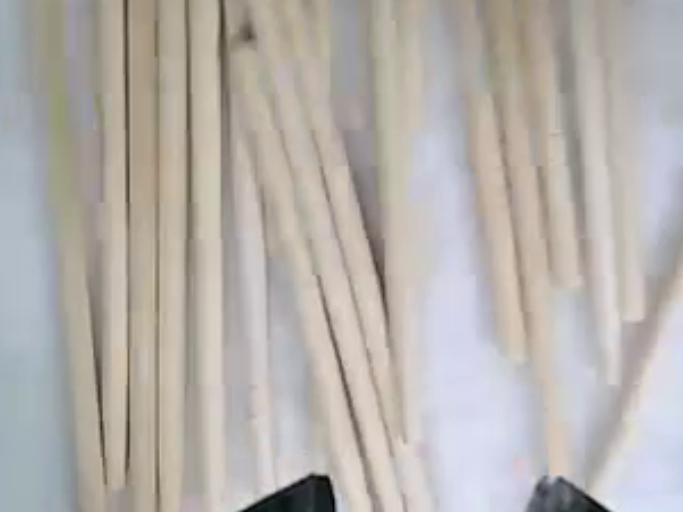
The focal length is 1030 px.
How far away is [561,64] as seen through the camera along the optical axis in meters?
0.23

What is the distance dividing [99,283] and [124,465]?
0.04 metres

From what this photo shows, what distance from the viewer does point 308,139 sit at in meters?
0.23

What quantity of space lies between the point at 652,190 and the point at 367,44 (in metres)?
0.07

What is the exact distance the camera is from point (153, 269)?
0.23 m

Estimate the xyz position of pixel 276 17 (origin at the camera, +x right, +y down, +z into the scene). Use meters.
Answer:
(-0.014, -0.050, 0.223)

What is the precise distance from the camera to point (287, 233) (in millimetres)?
231

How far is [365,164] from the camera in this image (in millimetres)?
231

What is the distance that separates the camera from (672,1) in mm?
231

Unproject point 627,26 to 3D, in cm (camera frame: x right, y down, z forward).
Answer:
(6.3, -5.0, 23.1)

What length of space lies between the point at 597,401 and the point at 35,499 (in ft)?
0.44

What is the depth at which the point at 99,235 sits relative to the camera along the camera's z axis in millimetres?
228

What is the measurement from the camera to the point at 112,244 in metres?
0.23

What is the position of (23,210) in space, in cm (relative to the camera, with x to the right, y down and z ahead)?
(-6.9, -1.0, 22.6)

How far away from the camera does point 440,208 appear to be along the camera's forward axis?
23.4 cm

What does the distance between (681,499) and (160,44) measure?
0.16 metres

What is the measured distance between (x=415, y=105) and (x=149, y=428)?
0.10 meters

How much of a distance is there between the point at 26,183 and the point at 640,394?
14.8 centimetres
